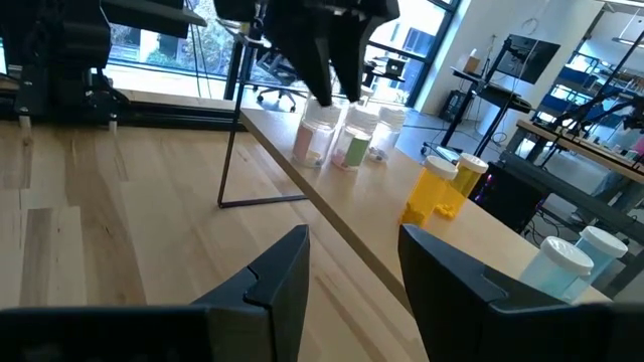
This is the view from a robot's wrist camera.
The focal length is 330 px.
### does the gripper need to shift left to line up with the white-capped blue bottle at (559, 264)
no

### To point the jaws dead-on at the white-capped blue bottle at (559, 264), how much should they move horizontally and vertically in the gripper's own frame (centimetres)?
right by 12.4 centimetres, down by 5.7 centimetres

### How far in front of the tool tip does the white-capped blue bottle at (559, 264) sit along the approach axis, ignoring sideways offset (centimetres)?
6.4 centimetres

